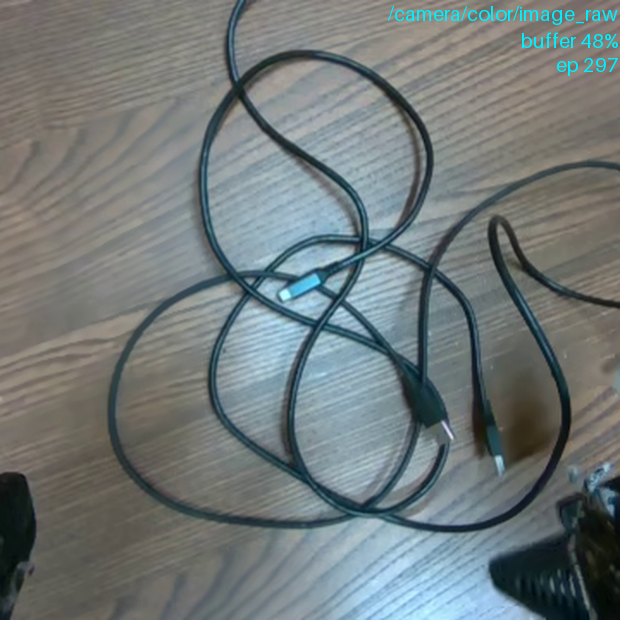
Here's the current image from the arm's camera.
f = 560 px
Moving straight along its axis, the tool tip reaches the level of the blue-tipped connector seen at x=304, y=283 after 25.5 cm.
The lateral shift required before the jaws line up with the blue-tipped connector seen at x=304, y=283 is 0.6 cm left.
